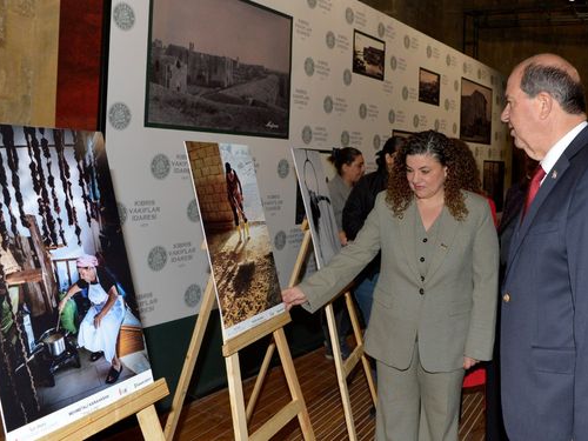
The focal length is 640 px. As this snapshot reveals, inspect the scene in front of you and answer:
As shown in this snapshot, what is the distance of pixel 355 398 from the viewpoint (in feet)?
14.0

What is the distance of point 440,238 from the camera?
2.63 meters

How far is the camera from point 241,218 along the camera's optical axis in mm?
2799

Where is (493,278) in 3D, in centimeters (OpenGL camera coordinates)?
(81, -23, -259)

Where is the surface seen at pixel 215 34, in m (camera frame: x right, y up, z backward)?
(-0.51, 1.21, -4.14)

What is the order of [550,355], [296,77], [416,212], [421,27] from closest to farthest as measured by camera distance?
[550,355], [416,212], [296,77], [421,27]

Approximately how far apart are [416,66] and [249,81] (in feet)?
10.5

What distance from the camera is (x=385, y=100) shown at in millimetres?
6457

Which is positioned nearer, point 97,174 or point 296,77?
point 97,174

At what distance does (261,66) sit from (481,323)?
2.71 m

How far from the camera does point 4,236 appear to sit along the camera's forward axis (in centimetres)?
166

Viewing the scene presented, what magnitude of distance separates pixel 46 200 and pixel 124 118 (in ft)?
5.80

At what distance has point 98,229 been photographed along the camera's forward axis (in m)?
2.01

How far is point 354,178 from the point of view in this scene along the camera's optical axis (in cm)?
489

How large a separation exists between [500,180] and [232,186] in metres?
8.43

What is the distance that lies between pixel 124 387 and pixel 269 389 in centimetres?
259

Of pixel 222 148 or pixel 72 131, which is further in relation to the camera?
pixel 222 148

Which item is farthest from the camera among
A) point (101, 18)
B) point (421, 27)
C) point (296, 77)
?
point (421, 27)

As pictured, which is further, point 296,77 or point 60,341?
point 296,77

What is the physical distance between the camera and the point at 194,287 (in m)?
4.05

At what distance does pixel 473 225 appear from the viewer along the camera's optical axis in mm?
2623

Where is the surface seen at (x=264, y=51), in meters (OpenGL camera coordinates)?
(-0.22, 1.22, -4.57)

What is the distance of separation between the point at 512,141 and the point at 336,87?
292 inches
